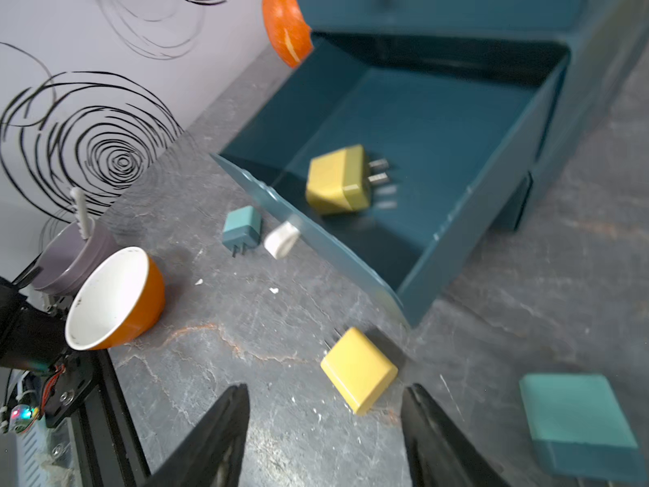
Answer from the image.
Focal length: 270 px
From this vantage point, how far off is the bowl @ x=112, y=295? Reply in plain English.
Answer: The camera sees the bowl @ x=112, y=295 at a depth of 352 millimeters.
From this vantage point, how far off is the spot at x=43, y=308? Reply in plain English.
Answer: The camera sees the spot at x=43, y=308 at a depth of 421 millimeters.
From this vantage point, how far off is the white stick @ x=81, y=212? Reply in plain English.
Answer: The camera sees the white stick @ x=81, y=212 at a depth of 346 millimeters.
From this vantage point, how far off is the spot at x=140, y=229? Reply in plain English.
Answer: The camera sees the spot at x=140, y=229 at a depth of 471 millimeters.
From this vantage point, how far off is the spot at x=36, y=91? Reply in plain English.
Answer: The camera sees the spot at x=36, y=91 at a depth of 480 millimeters.
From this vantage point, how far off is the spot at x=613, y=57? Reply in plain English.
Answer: The camera sees the spot at x=613, y=57 at a depth of 171 millimeters.
